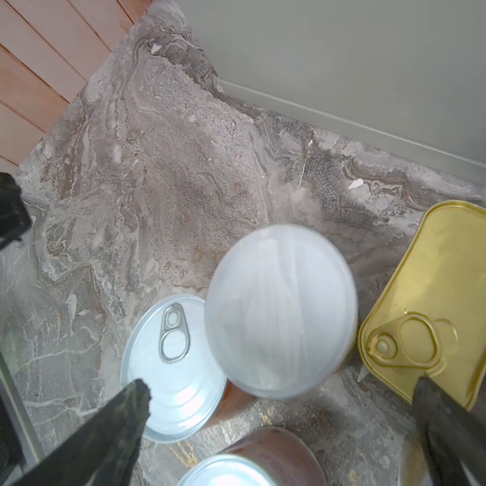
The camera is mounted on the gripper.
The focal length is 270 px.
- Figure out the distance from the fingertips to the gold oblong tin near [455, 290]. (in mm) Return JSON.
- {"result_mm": 105}
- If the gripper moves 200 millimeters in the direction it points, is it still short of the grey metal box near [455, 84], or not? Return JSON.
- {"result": false}
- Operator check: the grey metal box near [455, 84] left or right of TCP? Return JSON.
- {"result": "right"}
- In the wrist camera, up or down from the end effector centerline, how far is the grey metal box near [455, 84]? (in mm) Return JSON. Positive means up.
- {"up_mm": 91}
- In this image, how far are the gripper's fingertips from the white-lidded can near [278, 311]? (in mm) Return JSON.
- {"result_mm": 36}
